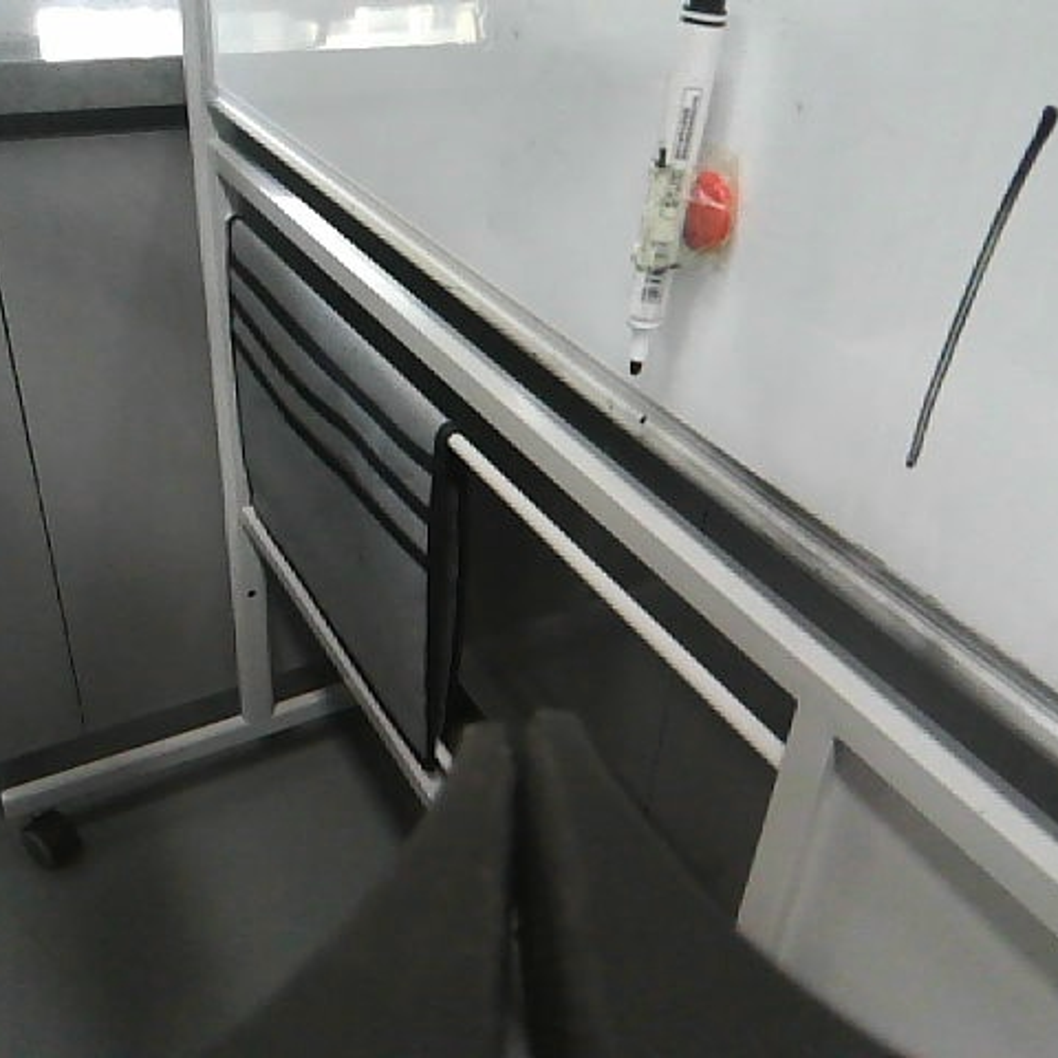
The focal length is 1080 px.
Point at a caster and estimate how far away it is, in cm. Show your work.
Position in the image: (45, 834)
Edges: (38, 814), (65, 867)
Span in the image = √((65 − 38)² + (867 − 814)²) = 59 px
Actual span ≈ 7.0 cm
Distance from the camera = focal length × actual span ÷ span in the image = 1080 × 7.0 ÷ 59 = 128.1 cm
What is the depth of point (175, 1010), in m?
1.143
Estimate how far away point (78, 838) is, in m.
1.307
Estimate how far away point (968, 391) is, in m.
0.317
